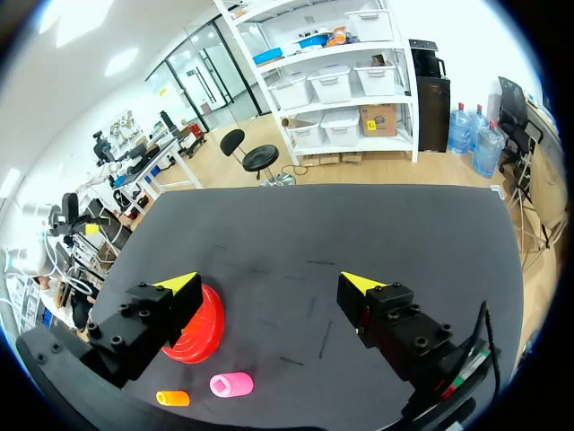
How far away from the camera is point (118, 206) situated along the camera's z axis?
2723 millimetres

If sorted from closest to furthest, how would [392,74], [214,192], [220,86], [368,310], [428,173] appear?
[368,310] → [214,192] → [392,74] → [428,173] → [220,86]

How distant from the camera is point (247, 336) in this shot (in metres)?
0.243

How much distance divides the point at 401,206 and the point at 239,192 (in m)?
0.393

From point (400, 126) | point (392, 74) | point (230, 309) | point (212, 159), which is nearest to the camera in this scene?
point (230, 309)

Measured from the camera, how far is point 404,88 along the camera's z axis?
0.998 m

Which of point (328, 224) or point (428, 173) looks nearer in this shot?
point (328, 224)

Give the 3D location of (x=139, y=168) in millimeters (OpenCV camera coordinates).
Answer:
(-1416, -429, 1564)

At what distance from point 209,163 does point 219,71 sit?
7.016ft

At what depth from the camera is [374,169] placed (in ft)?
4.444

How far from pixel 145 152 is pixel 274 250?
6.738 ft

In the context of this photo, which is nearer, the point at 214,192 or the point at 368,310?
the point at 368,310

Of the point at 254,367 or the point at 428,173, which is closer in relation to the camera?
the point at 254,367

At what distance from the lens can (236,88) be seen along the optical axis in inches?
128.28

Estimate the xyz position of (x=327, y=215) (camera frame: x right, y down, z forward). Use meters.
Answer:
(0.096, 0.012, 0.345)

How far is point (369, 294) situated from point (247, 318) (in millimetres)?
253

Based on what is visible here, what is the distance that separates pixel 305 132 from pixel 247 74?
270.1 centimetres

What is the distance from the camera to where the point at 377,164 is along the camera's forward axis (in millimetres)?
1370

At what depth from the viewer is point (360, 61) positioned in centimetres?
106.4

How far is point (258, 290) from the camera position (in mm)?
295

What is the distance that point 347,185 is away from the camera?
373 mm

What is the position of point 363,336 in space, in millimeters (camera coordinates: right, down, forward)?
(42, 61, 69)

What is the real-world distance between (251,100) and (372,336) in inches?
159.79
